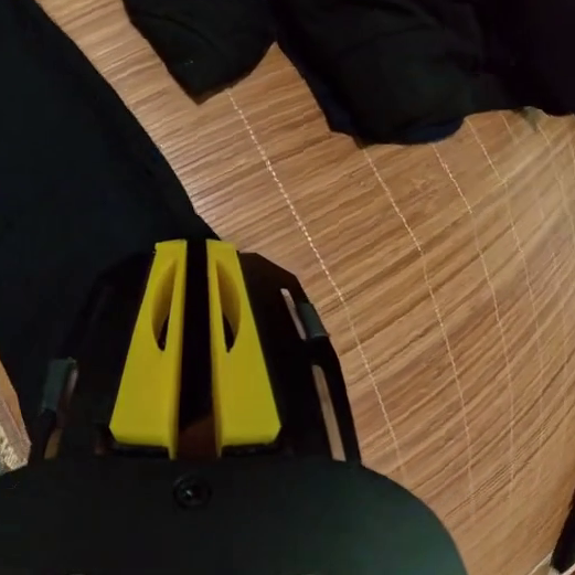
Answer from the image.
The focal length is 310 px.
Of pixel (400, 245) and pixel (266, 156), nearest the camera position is pixel (266, 156).
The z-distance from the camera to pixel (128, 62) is 177 mm.
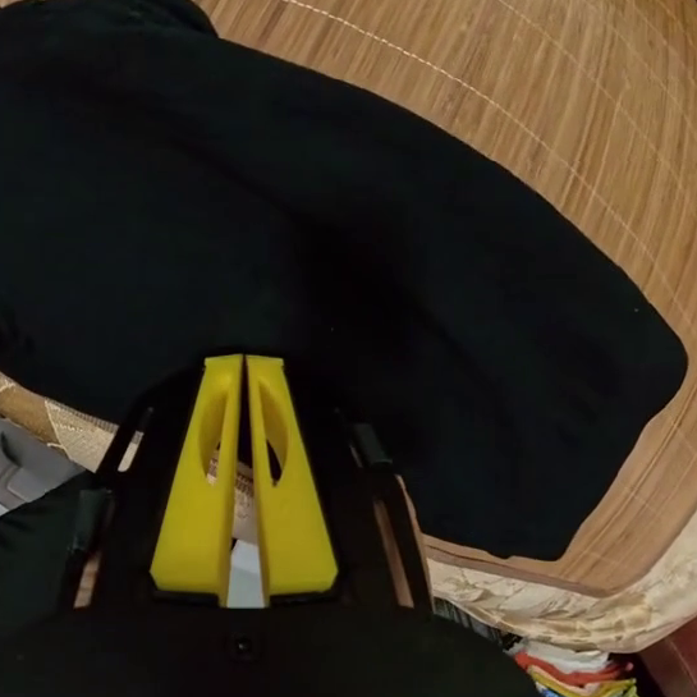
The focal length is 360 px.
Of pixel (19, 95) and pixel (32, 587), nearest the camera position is pixel (19, 95).
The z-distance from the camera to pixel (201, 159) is 154 mm.
